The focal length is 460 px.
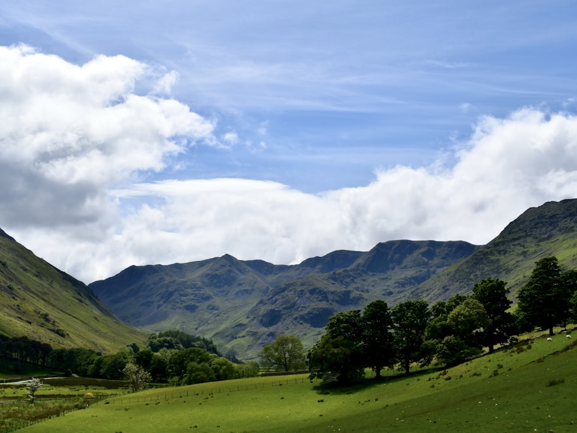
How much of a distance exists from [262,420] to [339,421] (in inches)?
602

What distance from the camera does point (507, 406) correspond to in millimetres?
45608

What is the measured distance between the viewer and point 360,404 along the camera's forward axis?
73.4 metres

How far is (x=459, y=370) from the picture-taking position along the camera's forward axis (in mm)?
76367

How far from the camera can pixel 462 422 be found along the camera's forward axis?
44013mm

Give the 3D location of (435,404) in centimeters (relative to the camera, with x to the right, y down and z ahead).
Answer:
(1815, 2325, 5710)

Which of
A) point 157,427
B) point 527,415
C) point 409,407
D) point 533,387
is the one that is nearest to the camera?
point 527,415

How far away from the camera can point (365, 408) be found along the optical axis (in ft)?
227

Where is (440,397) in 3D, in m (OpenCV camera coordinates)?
(19.95, 23.84, 60.66)

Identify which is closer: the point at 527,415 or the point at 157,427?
the point at 527,415

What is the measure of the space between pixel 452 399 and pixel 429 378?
23.4 m

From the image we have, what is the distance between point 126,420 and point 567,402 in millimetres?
67444

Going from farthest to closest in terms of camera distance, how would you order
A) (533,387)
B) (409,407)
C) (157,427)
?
1. (157,427)
2. (409,407)
3. (533,387)

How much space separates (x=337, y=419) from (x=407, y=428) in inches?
768

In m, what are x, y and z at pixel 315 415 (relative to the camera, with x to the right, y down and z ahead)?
(4.24, 31.30, 71.99)

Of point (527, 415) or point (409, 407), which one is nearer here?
point (527, 415)

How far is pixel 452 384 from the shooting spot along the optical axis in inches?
2674

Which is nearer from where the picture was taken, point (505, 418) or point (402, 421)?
point (505, 418)

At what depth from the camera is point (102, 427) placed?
241ft

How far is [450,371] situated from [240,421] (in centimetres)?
3661

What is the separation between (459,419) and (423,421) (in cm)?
416

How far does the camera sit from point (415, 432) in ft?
146

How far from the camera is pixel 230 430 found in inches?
2607
